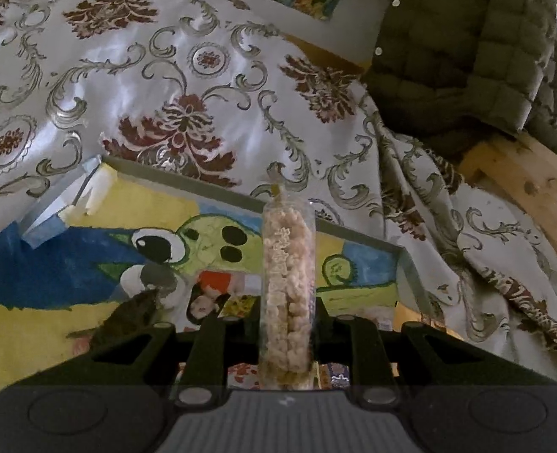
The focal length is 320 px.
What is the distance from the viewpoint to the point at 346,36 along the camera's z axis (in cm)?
84.7

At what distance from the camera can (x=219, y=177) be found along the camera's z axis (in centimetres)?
36.6

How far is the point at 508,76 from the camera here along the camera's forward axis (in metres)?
0.41

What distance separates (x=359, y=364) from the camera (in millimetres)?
73

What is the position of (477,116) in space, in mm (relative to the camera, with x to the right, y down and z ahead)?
(366, -205, 469)

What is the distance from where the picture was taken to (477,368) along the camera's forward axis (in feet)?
0.20

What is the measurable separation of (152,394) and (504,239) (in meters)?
0.47

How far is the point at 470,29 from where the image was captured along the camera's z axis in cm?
46.6

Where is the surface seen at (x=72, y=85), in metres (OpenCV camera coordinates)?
(-0.247, -0.168, 0.288)

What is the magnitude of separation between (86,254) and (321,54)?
2.758 feet

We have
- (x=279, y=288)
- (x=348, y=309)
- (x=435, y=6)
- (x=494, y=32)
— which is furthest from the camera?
(x=435, y=6)

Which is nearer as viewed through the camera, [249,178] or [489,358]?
[489,358]

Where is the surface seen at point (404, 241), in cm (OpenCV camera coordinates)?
(15.4, 1.9, 36.3)

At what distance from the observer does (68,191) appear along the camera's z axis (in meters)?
0.24

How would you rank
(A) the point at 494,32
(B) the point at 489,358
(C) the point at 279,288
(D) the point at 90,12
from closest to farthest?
(B) the point at 489,358, (C) the point at 279,288, (D) the point at 90,12, (A) the point at 494,32

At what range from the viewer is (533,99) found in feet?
1.35

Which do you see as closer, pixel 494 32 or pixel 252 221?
pixel 252 221

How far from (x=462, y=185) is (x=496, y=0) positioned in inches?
17.32

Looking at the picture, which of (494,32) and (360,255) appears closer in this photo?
(360,255)

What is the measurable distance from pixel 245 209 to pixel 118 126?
17.9 cm

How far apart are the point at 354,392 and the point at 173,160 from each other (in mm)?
335

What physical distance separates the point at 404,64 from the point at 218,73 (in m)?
0.44

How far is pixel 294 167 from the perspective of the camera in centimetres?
41.2
